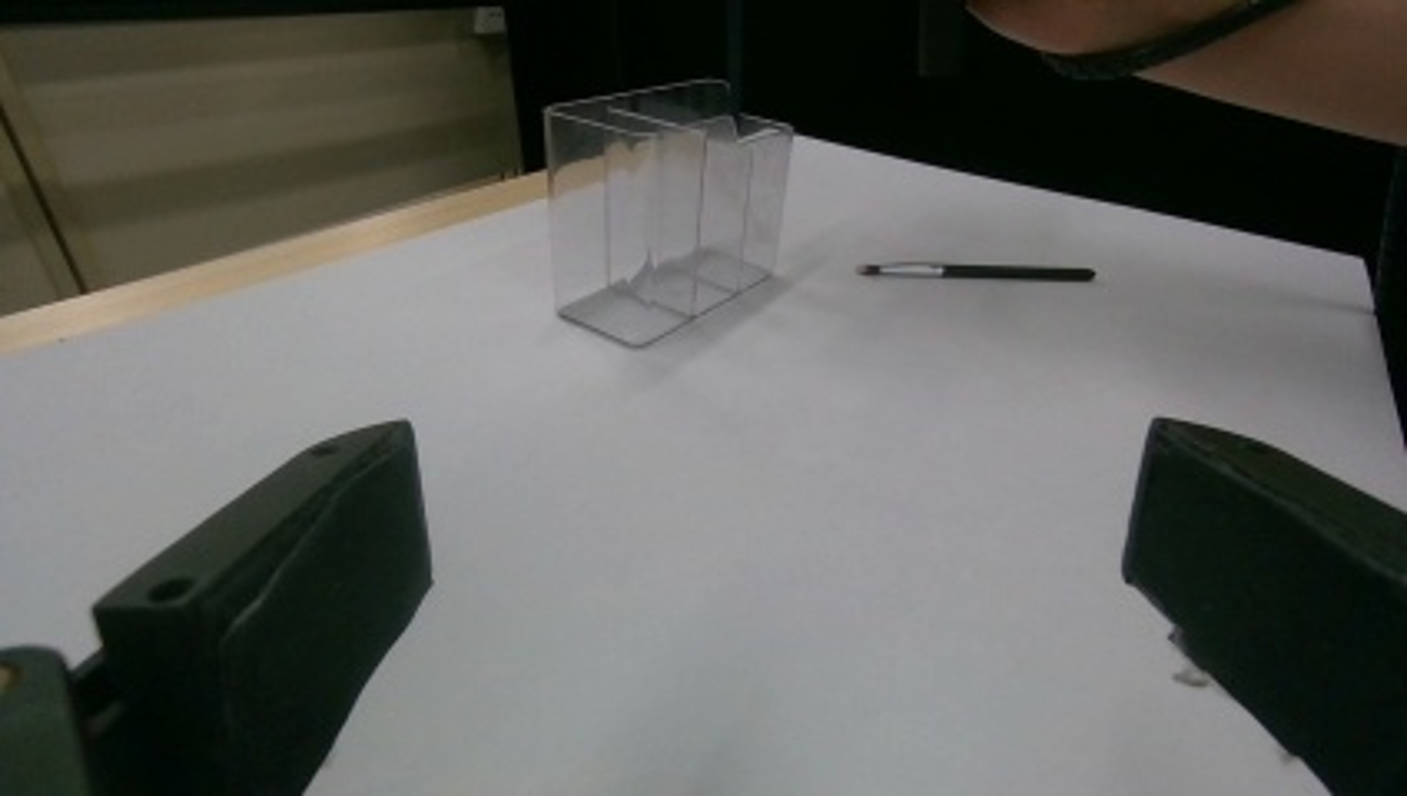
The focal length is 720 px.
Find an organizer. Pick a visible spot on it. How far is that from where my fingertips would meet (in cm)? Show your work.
Where the fingertips would meet: pixel (769, 439), depth ~ 11.2 cm
Organizer: pixel (665, 167), depth ~ 30.5 cm
Forward = object depth - fingertip depth = 30.5 - 11.2 = 19.3 cm
Right of the fingertips ~ -2.6 cm
Down from the fingertips ~ -10.4 cm
Straight-line distance = sqrt(forward**2 + right**2 + down**2) = sqrt(19.3**2 + (-2.6)**2 + (-10.4)**2) = 22.1 cm
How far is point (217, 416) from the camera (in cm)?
27.8
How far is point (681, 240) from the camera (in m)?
0.334
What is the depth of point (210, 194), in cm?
132.1
